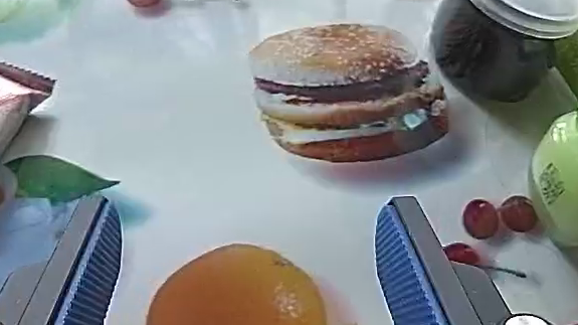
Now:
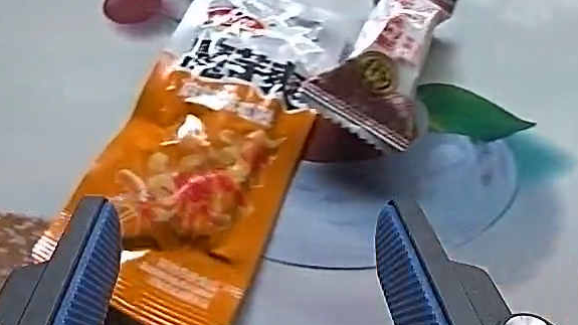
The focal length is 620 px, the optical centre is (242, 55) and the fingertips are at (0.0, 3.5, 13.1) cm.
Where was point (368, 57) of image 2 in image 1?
out of view
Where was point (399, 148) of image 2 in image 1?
out of view
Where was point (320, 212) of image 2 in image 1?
out of view
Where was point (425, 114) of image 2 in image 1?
[13, 183]
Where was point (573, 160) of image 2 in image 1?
[150, 211]
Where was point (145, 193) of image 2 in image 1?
out of view
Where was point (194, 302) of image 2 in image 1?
out of view
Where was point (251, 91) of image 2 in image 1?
out of view
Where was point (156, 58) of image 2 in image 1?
out of view
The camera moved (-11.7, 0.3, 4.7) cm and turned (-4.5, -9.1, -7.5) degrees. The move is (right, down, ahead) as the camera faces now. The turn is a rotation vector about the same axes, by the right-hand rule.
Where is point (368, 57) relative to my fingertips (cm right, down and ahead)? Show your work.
Same point in image 1: out of view, so can't triangulate
Estimated depth ≈ 18.4 cm
Right of the camera = (x − centre x) × depth ÷ focal length = (368 − 242) × 18.4 ÷ 620 = 3.7 cm
Down from the camera = (y − centre y) × depth ÷ focal length = (57 − 55) × 18.4 ÷ 620 = 0.1 cm
Offset = (right, down, depth) − fingertips = (3.7, 0.1, 18.4) − (0.0, 3.5, 13.1) = (3.7, -3.4, 5.3) cm
Would closing now pinch that exact spot? no
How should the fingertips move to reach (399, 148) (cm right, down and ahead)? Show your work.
Same point in image 1: out of view, so can't triangulate
Estimated depth ≈ 17.6 cm
Right of the camera ≈ 4.6 cm
Down from the camera ≈ 2.7 cm
Offset = (right, down, depth) − fingertips = (4.6, 2.7, 17.6) − (0.0, 3.5, 13.1) = (4.6, -0.8, 4.5) cm
Would closing now pinch that exact spot? no
